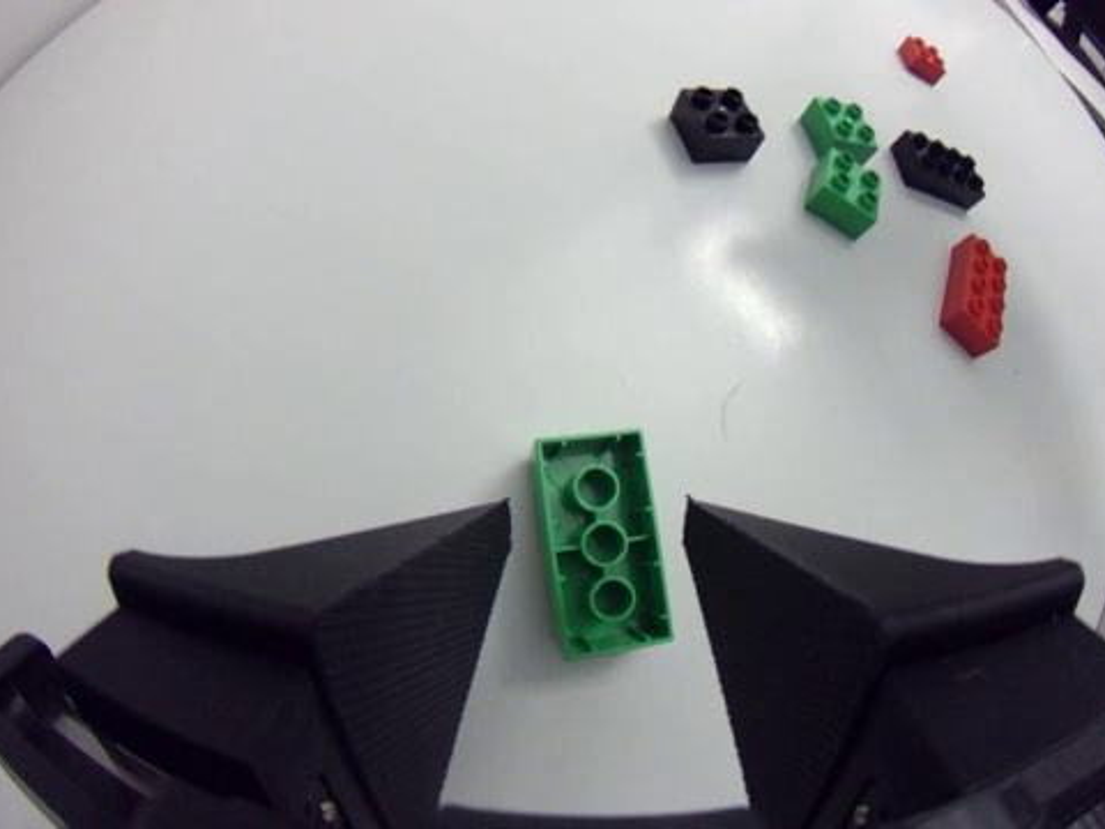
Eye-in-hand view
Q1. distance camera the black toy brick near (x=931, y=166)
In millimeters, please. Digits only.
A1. 236

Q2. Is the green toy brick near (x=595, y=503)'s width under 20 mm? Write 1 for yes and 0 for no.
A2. 0

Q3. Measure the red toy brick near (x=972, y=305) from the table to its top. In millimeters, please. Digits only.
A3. 24

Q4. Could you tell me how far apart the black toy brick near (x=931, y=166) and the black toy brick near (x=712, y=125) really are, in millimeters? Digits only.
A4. 147

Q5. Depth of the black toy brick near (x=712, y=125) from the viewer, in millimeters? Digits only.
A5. 203

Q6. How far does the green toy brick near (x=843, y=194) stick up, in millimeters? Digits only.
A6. 24

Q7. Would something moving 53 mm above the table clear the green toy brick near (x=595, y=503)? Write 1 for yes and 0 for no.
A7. 1

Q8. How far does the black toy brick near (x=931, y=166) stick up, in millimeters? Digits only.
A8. 23

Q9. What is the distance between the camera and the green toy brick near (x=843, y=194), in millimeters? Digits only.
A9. 209

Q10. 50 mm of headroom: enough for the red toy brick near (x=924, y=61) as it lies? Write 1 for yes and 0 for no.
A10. 1

